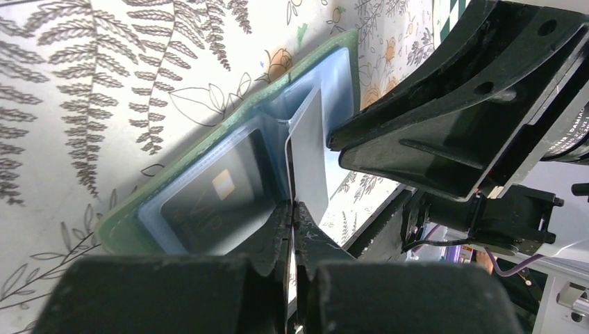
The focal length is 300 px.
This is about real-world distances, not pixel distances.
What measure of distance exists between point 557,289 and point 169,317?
3.897 ft

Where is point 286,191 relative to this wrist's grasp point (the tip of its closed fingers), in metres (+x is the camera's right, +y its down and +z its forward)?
(-0.003, -0.007, 0.008)

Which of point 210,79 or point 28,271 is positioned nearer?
point 28,271

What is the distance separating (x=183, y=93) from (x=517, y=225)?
1.338ft

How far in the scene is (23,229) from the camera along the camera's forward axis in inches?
3.16

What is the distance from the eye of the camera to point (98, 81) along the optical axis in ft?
0.28

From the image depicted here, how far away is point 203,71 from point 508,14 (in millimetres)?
167

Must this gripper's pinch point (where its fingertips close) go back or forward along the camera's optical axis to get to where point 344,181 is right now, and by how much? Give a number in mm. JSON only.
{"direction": "forward", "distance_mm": 82}

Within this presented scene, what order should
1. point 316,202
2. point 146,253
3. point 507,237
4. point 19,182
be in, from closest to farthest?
point 19,182, point 146,253, point 316,202, point 507,237

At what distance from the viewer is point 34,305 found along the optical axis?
8.6 cm

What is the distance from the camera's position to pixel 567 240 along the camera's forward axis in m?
0.33

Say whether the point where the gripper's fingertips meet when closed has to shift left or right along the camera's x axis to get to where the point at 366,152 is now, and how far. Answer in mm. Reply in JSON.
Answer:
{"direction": "right", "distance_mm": 40}

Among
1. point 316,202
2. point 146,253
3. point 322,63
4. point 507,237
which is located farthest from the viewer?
point 507,237

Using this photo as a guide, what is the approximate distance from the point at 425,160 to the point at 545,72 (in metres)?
0.07

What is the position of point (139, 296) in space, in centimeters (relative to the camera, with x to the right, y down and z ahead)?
(-1.6, 1.3, 3.1)

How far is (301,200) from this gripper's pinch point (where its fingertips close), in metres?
0.02

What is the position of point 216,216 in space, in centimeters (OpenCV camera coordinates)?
(-3.6, 2.0, 13.3)

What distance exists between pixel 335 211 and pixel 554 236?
0.29 meters

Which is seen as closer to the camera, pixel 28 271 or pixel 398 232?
pixel 28 271

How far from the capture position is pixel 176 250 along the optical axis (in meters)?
0.12

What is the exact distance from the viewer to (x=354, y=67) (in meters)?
0.19

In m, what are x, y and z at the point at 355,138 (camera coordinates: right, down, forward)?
(0.037, -0.020, 0.186)

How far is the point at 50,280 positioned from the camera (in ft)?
0.29

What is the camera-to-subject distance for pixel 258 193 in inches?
5.99

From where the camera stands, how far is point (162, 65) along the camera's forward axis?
100 millimetres

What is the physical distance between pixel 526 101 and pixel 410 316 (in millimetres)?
156

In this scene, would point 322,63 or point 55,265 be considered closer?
point 55,265
